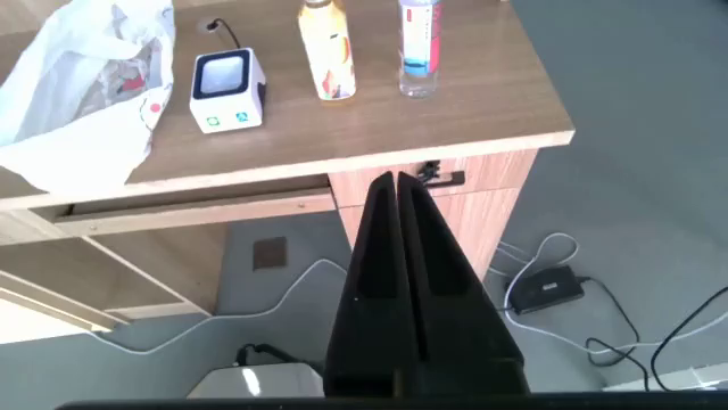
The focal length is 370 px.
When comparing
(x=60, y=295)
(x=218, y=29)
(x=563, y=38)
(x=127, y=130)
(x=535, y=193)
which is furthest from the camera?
(x=563, y=38)

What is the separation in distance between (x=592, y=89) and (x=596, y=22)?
20.34 inches

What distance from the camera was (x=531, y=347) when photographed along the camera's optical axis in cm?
100.3

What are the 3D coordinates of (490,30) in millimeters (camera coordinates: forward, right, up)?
(623, 224, 301)

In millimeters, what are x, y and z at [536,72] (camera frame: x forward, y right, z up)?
(557, 270, 204)

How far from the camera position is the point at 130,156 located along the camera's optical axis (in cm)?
51.5

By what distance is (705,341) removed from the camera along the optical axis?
0.962 meters

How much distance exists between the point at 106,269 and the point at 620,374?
4.799 feet

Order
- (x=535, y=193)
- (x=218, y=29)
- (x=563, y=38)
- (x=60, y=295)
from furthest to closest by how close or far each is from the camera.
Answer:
(x=563, y=38) > (x=535, y=193) > (x=60, y=295) > (x=218, y=29)

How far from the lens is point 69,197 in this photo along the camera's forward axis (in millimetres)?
511

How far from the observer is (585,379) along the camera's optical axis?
945mm

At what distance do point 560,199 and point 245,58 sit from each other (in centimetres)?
112.8

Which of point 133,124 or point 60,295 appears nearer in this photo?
point 133,124

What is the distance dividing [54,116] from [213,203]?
0.840ft

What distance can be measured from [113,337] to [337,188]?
3.414ft

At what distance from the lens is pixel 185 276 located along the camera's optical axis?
102.4 cm

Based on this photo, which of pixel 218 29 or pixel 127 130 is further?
pixel 218 29

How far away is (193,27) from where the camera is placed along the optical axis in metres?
0.743

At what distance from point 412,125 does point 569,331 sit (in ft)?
2.782

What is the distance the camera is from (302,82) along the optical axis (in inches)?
23.87

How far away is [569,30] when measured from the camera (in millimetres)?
1752

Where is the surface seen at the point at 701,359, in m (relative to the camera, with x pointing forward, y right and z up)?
(0.942, 0.891, -0.402)

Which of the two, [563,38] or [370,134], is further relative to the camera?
[563,38]
